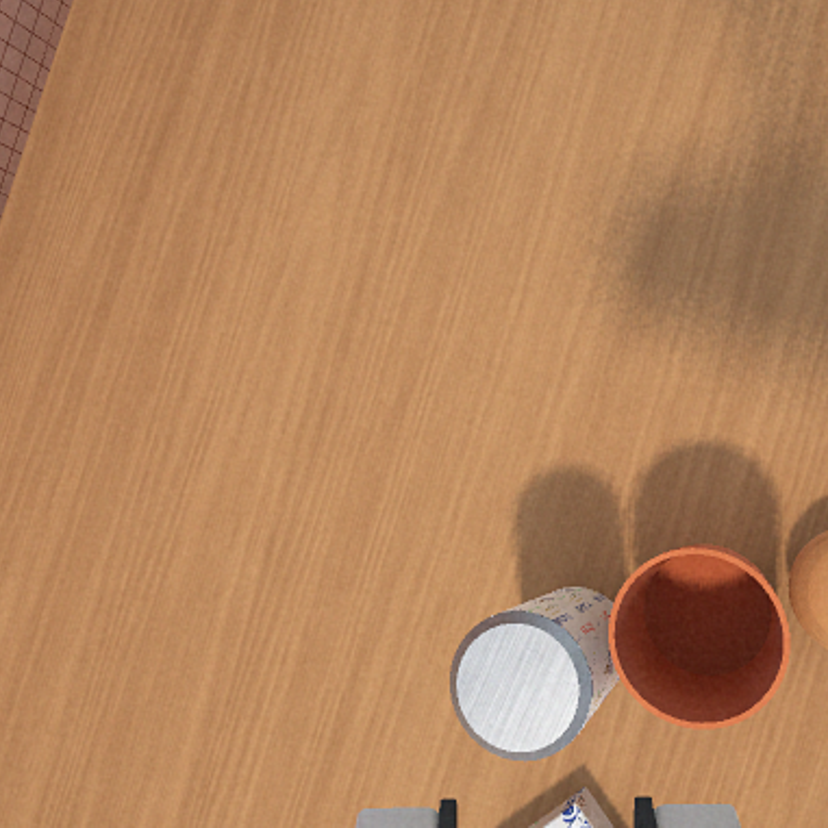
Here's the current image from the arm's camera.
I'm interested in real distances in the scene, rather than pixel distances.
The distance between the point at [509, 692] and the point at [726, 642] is 15.1 cm.
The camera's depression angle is 70 degrees.
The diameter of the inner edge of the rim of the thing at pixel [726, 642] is 6.2 cm.
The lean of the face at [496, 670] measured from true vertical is 90 degrees.
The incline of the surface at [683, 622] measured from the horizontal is 0 degrees.
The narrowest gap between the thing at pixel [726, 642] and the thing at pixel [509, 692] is 0.5 cm.
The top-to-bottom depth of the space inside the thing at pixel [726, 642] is 10.2 cm.
